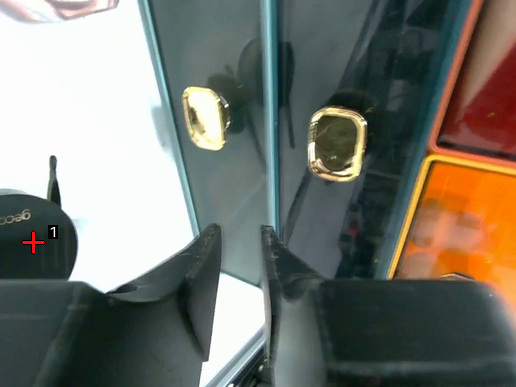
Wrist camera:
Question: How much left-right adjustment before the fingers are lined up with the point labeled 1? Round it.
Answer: 9 centimetres left

